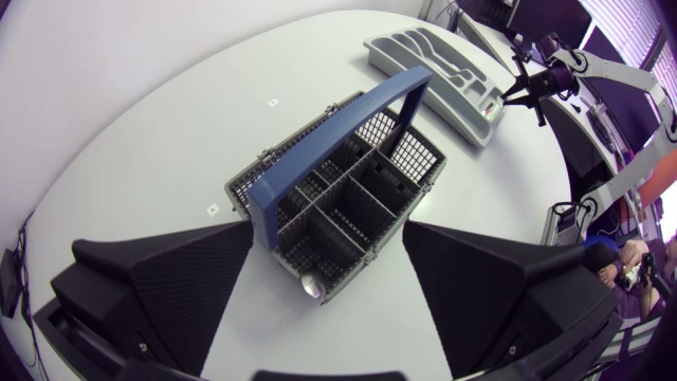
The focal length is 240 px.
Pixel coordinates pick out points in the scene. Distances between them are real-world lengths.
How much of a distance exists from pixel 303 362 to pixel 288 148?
10.86 inches

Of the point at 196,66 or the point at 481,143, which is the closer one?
the point at 481,143

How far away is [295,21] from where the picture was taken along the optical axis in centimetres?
63.5

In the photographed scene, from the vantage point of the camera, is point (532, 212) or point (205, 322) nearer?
point (205, 322)

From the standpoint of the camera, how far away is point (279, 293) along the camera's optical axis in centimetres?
28.5

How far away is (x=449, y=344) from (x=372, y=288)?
0.26 metres

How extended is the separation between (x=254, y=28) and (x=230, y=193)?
56.5cm

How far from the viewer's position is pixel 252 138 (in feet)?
1.32

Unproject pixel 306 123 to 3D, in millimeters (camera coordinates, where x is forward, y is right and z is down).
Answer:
(428, -40, -89)

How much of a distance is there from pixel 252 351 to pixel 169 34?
0.64 m

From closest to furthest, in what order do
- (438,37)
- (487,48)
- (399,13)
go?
(438,37)
(487,48)
(399,13)

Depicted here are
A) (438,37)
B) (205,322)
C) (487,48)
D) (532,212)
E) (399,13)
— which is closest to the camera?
(205,322)

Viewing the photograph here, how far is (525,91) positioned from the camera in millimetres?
636

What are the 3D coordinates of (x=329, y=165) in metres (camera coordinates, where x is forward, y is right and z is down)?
(0.348, 0.002, -0.010)

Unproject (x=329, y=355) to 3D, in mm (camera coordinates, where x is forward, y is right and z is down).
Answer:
(249, 1, 239)

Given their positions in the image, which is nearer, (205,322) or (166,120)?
(205,322)

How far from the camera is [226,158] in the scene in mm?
377

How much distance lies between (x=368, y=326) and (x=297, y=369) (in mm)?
114

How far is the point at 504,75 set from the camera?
654 mm

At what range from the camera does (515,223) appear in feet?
1.20

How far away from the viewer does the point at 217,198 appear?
34.1 cm

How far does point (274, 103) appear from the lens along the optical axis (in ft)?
1.47

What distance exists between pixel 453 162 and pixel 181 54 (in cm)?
66.5
